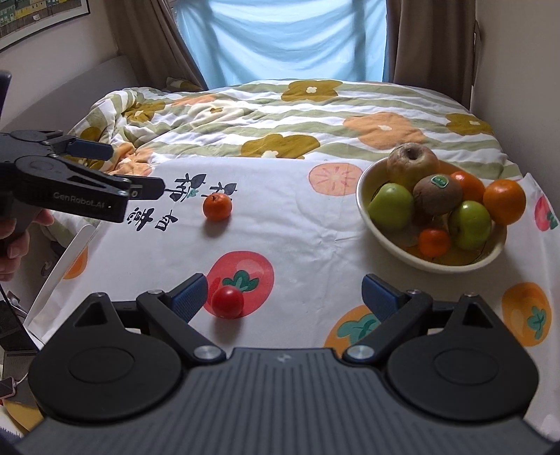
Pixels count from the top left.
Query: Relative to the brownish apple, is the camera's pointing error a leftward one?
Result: yes
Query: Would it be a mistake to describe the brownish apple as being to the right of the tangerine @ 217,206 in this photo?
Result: no
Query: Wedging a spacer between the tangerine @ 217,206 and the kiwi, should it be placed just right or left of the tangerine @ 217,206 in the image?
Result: right
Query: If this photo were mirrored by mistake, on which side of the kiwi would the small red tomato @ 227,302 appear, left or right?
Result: right
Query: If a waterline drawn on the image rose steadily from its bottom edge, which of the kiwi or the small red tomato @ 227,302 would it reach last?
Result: the kiwi
